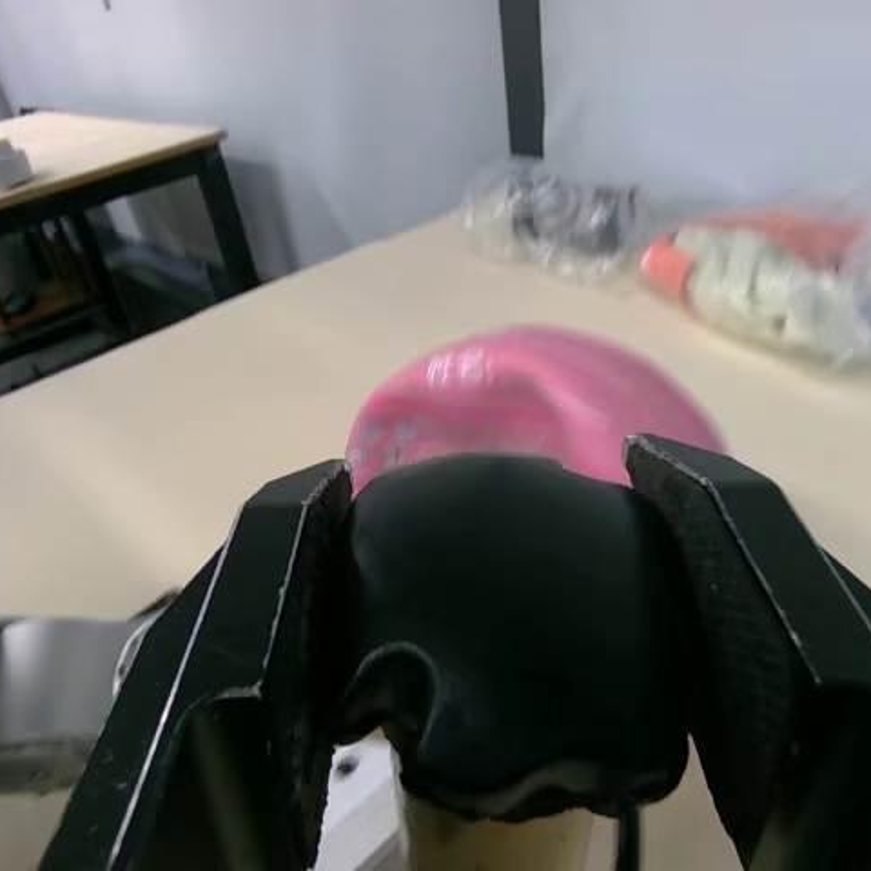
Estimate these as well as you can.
the black handle located at (510, 617) range from camera = 6.6 centimetres
width of the black handle located at (510, 617) in scene = 3.5 centimetres
